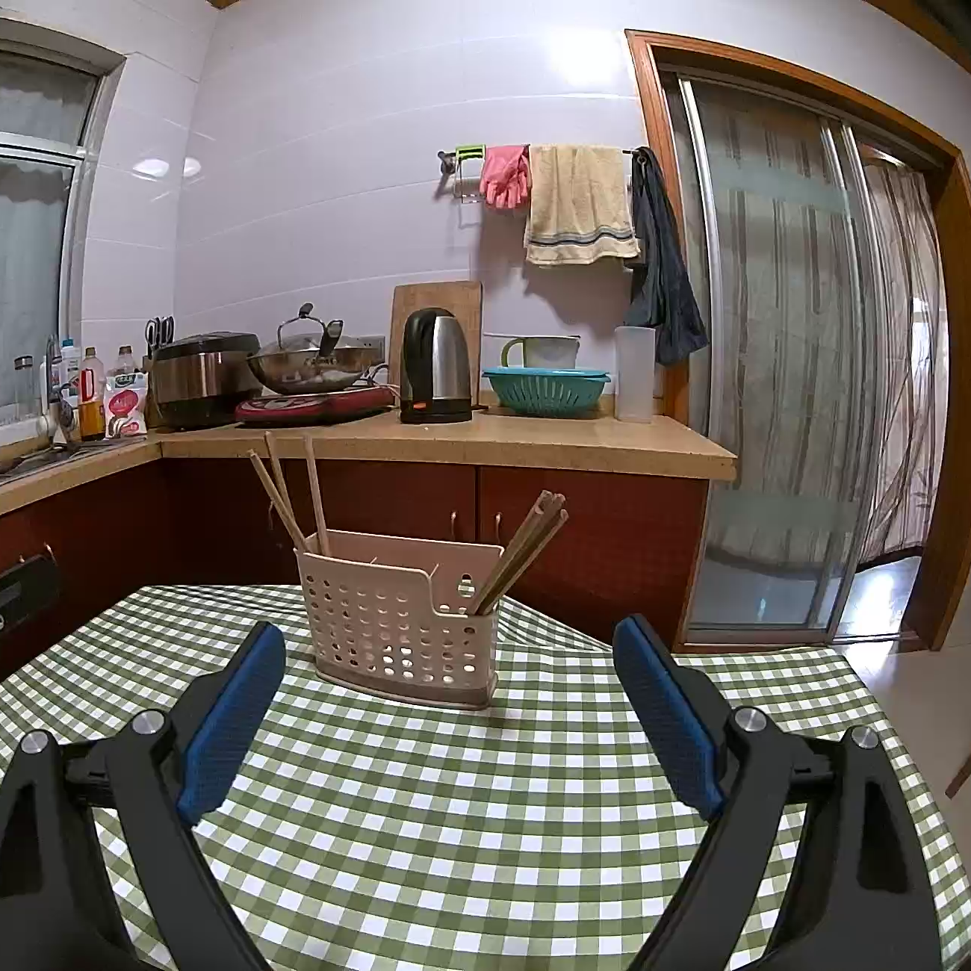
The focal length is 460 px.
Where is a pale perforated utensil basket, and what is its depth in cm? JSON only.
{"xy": [391, 628], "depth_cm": 38.9}
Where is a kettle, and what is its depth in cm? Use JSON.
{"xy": [437, 392], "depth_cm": 86.7}
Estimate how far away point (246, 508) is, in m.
0.871
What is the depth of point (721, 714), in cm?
7.4
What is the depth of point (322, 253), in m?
1.238
